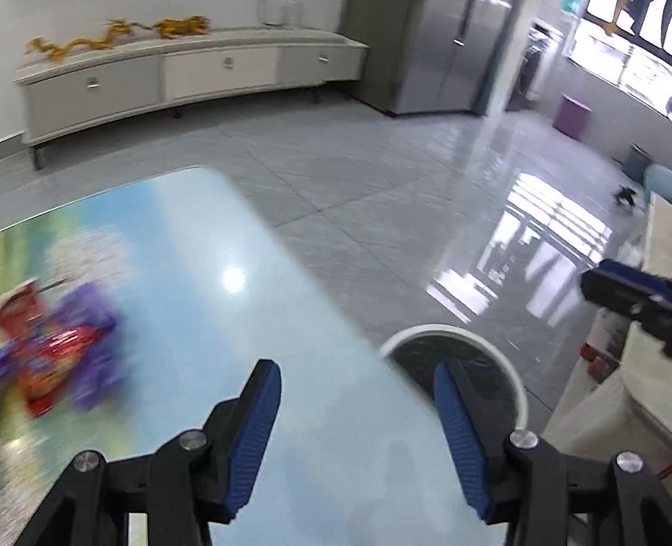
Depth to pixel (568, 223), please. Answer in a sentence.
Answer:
The distance between the lens and pixel (568, 223) is 5.0 feet.
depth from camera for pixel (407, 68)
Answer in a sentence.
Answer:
In this image, the depth of pixel (407, 68) is roughly 5.9 feet.
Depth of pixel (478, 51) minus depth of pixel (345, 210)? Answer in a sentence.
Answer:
The distance from the camera to pixel (478, 51) minus the distance to pixel (345, 210) comes out to 2.7 feet.
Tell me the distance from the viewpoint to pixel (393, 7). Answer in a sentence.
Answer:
The distance between the lens and pixel (393, 7) is 5.5 feet.
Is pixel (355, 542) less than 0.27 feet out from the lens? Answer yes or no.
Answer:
No
